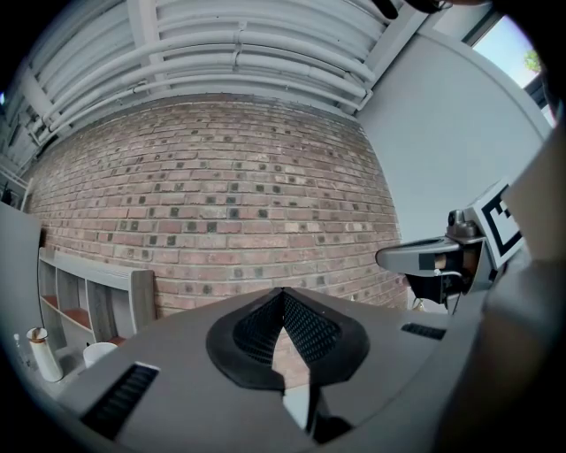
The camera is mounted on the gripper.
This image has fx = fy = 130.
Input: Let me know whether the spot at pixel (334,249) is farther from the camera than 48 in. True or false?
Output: False.
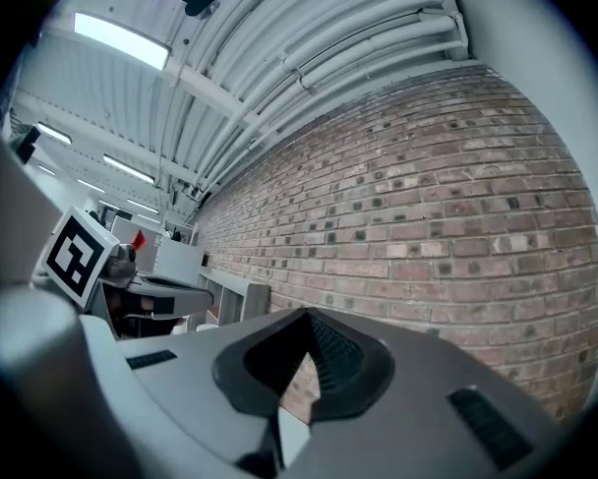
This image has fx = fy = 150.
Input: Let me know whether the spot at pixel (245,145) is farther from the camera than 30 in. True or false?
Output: True.
